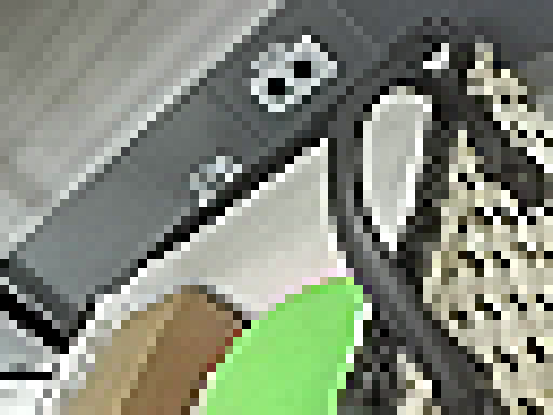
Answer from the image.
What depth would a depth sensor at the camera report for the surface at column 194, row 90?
Roughly 0.569 metres.
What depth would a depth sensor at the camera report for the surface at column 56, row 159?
Roughly 0.741 metres.
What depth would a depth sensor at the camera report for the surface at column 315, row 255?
Roughly 0.471 metres.
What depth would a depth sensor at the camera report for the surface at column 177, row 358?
Roughly 0.488 metres.
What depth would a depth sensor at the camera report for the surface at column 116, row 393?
Roughly 0.477 metres.
